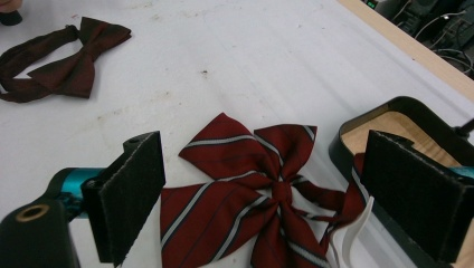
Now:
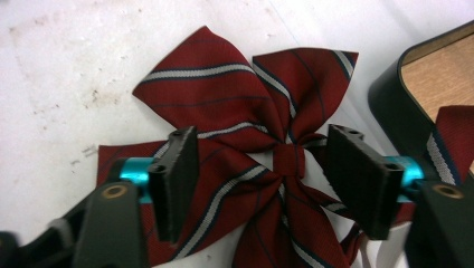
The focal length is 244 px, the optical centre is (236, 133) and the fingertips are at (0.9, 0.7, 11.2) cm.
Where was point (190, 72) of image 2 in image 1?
[216, 140]
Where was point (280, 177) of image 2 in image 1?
[277, 201]
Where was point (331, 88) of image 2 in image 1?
[303, 148]
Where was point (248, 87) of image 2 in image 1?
[253, 149]
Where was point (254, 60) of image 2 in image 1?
[255, 132]
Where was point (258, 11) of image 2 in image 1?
[255, 102]
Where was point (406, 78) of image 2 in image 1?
[348, 140]
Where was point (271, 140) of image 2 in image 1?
[269, 180]
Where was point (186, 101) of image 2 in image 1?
[214, 158]
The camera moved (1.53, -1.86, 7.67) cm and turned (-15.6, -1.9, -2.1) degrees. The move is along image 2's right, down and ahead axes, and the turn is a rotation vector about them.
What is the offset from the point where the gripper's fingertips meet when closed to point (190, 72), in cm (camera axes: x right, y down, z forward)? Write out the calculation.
Same point in image 1: (216, 140)
Lens distortion: small
Corrected for the turn = (216, 140) rotated by (15.6, 1.9, 2.1) degrees = (225, 72)
Disparity in x = 225 − 190 = 35 px
Pixels from centre = 225 − 236 = -11 px
Depth = (focal length × move right − pixels from centre × move ahead) / disparity = (244 × 1.53 − (-11) × 7.67) / 35 = (373.32 − (-84.37)) / 35 = 457.69 / 35 = 13.1 cm
Right of the camera = (x − centre x) × depth / focal length = (190 − 236) × 13.1 / 244 = -2.5 cm
Down from the camera = (y − centre y) × depth / focal length = (72 − 133) × 13.1 / 244 = -3.3 cm
From the fingertips = (right, down, depth) − fingertips = (-2.5, -3.3, 13.1) − (0.9, 0.7, 11.2) = (-3.4, -4.0, 1.9) cm
Between the fingers? no
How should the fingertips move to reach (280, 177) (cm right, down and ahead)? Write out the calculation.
Same point in image 1: (277, 201)
Lens distortion: small
Corrected for the turn = (277, 201) rotated by (15.6, 1.9, 2.1) degrees = (282, 135)
Disparity in y = 135 − 177 = -42 px
Pixels from centre = 135 − 133 = 2 px
Depth = (focal length × move down − pixels from centre × move ahead) / disparity = (244 × (-1.86) − 2 × 7.67) / (-42) = (-453.84 − 15.34) / (-42) = -469.18 / (-42) = 11.2 cm
Right of the camera = (x − centre x) × depth / focal length = (280 − 236) × 11.2 / 244 = 2.0 cm
Down from the camera = (y − centre y) × depth / focal length = (177 − 133) × 11.2 / 244 = 2.0 cm
From the fingertips = (right, down, depth) − fingertips = (2.0, 2.0, 11.2) − (0.9, 0.7, 11.2) = (1.1, 1.3, 0.0) cm
Between the fingers? maybe
